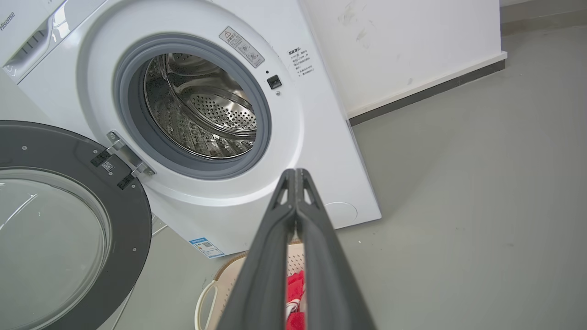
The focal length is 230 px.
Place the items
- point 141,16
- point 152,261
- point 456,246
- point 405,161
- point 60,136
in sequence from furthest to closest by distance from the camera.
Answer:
point 152,261 > point 405,161 > point 456,246 > point 60,136 > point 141,16

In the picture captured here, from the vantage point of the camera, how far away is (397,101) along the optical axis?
1030 millimetres

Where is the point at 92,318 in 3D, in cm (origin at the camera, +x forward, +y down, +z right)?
(47.5, 34.3, -43.8)

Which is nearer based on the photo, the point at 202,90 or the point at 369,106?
the point at 202,90

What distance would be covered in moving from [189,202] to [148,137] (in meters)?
0.20

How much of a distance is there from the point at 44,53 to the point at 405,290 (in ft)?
2.94

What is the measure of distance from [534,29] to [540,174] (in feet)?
3.39

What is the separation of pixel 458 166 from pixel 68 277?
1030mm

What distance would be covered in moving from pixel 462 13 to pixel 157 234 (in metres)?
1.70

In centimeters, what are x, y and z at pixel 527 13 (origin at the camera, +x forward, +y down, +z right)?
(107.3, -76.7, 121.7)

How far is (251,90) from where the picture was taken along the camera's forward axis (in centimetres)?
45.0

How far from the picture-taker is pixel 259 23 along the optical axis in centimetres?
36.3

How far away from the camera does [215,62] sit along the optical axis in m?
0.42

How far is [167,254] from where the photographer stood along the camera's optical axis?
102.0cm

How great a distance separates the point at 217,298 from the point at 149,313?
1.522 ft

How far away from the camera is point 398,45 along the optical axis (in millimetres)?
896

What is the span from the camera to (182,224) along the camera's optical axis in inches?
27.59

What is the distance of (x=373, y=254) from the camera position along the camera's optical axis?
23.63 inches

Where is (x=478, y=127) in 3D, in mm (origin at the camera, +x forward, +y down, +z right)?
(760, -124, 644)

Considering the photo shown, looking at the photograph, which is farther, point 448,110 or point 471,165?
point 448,110

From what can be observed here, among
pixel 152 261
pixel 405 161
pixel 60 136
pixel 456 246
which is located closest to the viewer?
pixel 60 136

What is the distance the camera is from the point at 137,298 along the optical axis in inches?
35.07

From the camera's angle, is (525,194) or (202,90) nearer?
(525,194)
